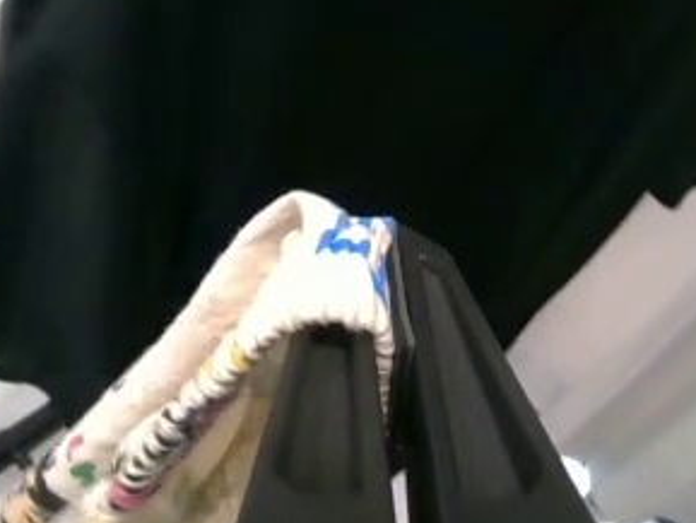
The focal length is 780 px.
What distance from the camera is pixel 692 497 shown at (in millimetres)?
1252

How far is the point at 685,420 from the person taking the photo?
1193 millimetres

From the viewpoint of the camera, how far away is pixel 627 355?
3.956ft

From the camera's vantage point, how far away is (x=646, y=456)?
125.5 centimetres

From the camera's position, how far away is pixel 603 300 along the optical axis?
120.4 centimetres
